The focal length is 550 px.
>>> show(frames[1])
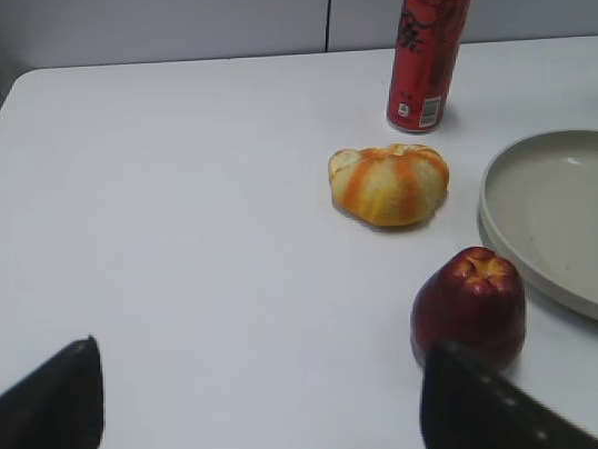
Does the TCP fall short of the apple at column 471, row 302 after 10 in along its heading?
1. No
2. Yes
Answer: 1
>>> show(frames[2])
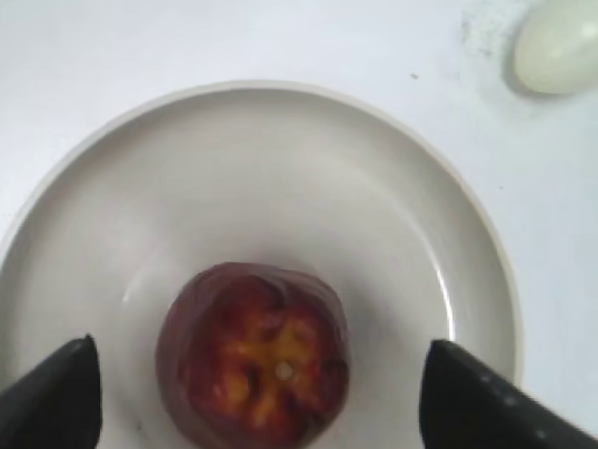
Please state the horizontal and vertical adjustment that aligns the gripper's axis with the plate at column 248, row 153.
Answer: 0.1 in left and 0.6 in up
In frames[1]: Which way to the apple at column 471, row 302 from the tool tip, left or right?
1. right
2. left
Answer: 1
